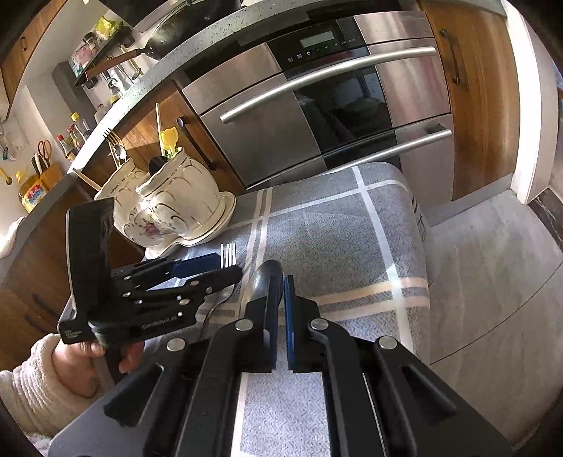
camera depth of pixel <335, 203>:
0.221 meters
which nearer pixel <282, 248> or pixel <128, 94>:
pixel <282, 248>
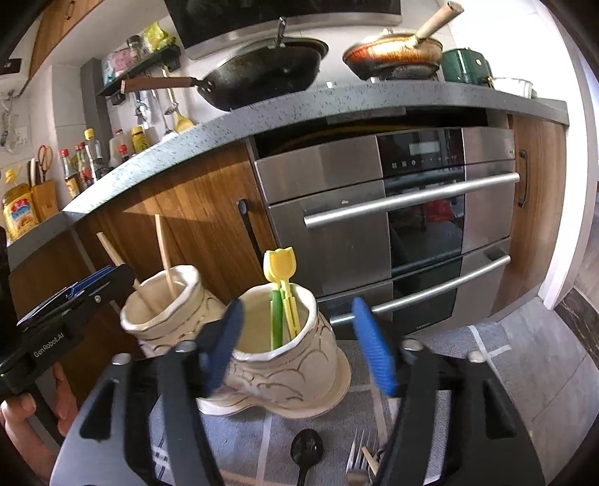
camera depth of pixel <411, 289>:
0.470 meters
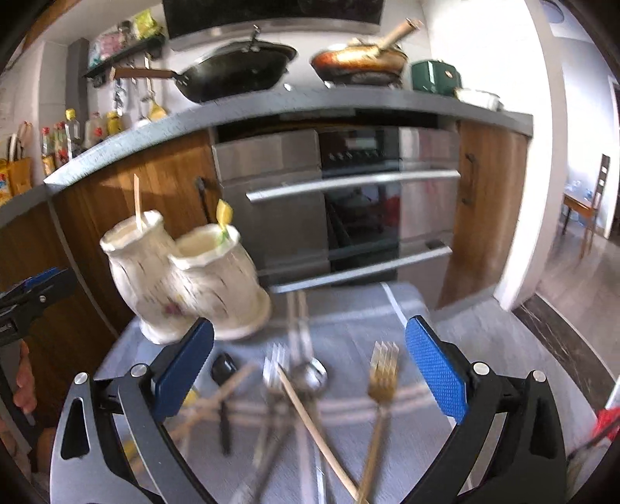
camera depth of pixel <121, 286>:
0.204 meters
